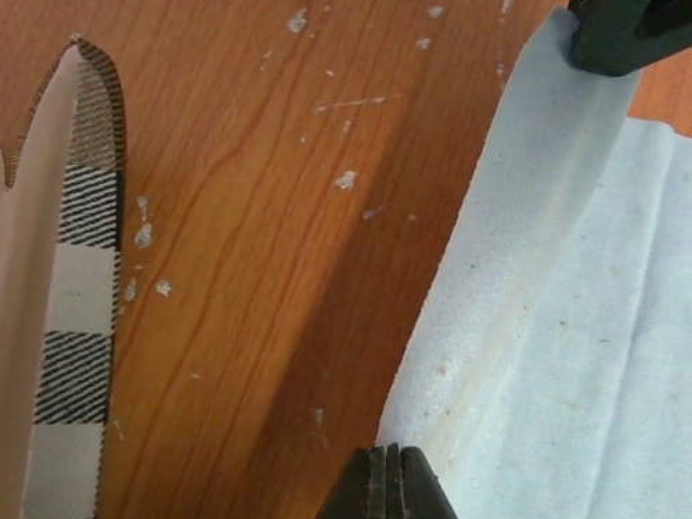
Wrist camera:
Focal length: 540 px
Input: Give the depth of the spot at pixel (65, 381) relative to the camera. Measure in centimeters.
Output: Around 9.9 cm.
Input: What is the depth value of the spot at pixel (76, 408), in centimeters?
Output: About 9.9 cm.
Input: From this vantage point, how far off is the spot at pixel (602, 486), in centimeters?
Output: 13.3 cm or so.
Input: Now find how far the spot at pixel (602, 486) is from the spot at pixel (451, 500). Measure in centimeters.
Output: My estimate is 3.9 cm.
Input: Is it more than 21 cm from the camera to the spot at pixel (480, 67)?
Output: No.
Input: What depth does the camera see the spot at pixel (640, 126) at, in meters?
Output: Around 0.160 m.
